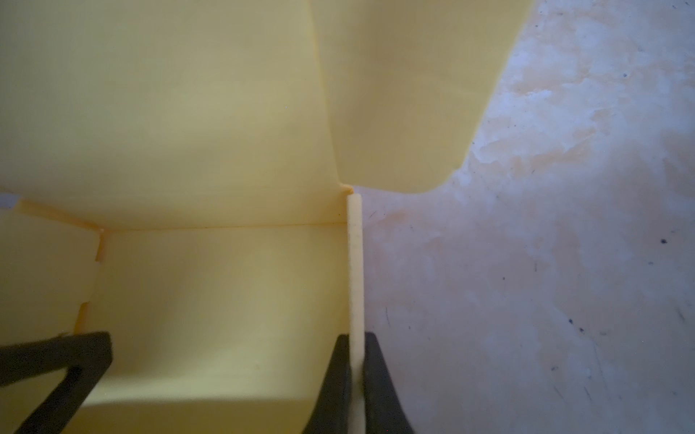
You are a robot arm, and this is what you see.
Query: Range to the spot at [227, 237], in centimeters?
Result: 13.5 centimeters
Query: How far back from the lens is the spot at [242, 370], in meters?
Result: 0.116 meters
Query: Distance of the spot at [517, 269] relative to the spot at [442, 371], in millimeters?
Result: 62 millimeters
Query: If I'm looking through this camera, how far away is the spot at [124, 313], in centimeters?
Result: 12.7 centimeters
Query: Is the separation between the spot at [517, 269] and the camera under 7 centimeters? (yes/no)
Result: no
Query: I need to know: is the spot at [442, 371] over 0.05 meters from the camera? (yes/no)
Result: yes
